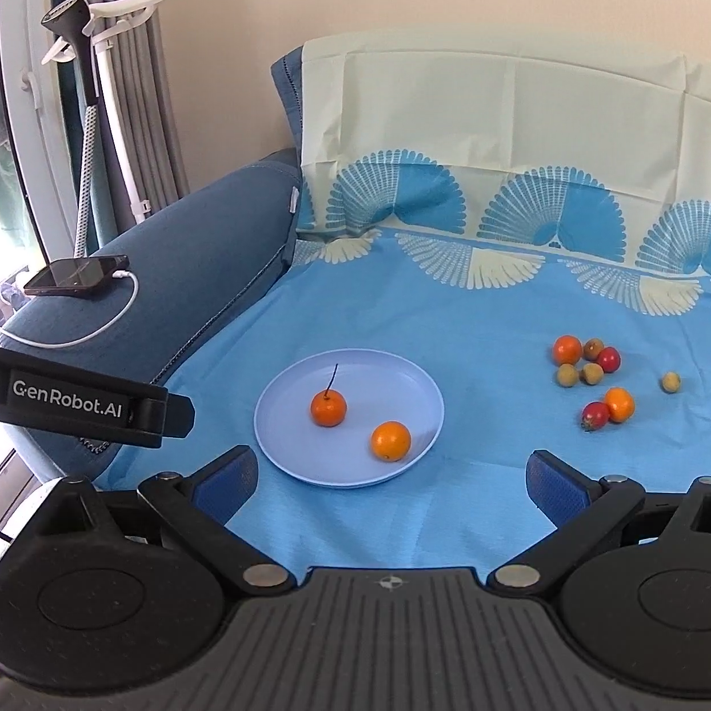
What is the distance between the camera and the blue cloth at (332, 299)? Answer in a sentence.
The blue cloth at (332, 299) sits about 0.614 m away.
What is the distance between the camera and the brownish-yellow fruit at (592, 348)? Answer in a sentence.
The brownish-yellow fruit at (592, 348) sits about 0.482 m away.
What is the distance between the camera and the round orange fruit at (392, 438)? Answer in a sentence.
The round orange fruit at (392, 438) sits about 0.378 m away.
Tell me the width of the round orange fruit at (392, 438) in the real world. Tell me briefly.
About 0.036 m across.
